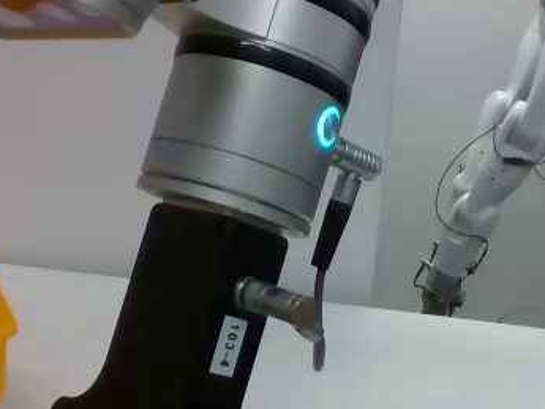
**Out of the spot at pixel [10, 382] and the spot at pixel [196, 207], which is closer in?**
The spot at pixel [196, 207].

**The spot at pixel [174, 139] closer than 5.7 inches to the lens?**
No.

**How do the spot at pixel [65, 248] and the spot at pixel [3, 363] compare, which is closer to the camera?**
The spot at pixel [3, 363].

